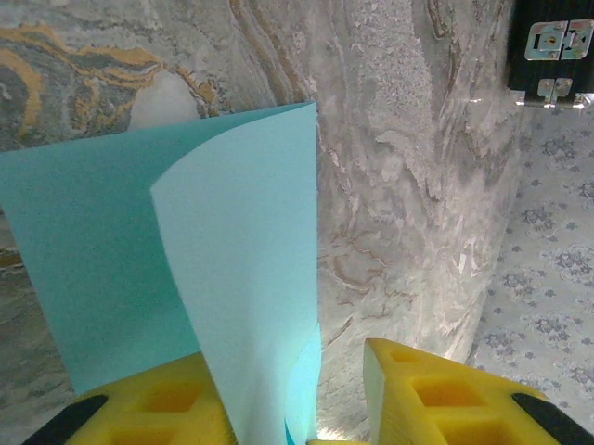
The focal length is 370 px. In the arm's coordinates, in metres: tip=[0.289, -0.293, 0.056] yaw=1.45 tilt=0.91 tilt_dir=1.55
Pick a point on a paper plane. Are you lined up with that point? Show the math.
Paper plane: at (110, 250)
Spot straight below the gripper: (205, 303)
Gap right in the picture: about -0.027 m
Gap up in the picture: about 0.031 m
Picture right, in the arm's axes = (cos(yaw), sin(yaw)) = (cos(1.45), sin(1.45)) = (0.121, 0.993)
Picture up, in the arm's axes = (-sin(yaw), cos(yaw)) = (-0.993, 0.121)
Move = gap right * picture right + gap up * picture up = -0.027 * (0.121, 0.993) + 0.031 * (-0.993, 0.121) = (-0.034, -0.023) m
Goal = tip + move = (0.289, -0.293) + (-0.034, -0.023) = (0.255, -0.316) m
Length of the move = sqrt((-0.034)^2 + (-0.023)^2) = 0.041 m
Lined up (within 0.02 m)? 0.041 >= 0.02, so no
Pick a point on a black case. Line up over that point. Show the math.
Black case: at (548, 46)
Spot straight below the gripper: (205, 303)
Gap right in the picture: about 0.307 m
Gap up in the picture: about 0.092 m
Picture right, in the arm's axes = (cos(yaw), sin(yaw)) = (cos(1.45), sin(1.45)) = (0.121, 0.993)
Picture up, in the arm's axes = (-sin(yaw), cos(yaw)) = (-0.993, 0.121)
Move = gap right * picture right + gap up * picture up = 0.307 * (0.121, 0.993) + 0.092 * (-0.993, 0.121) = (-0.054, 0.316) m
Goal = tip + move = (0.289, -0.293) + (-0.054, 0.316) = (0.235, 0.023) m
Length of the move = sqrt((-0.054)^2 + 0.316^2) = 0.321 m
Lined up before moving (within 0.02 m)? 0.321 >= 0.02, so no
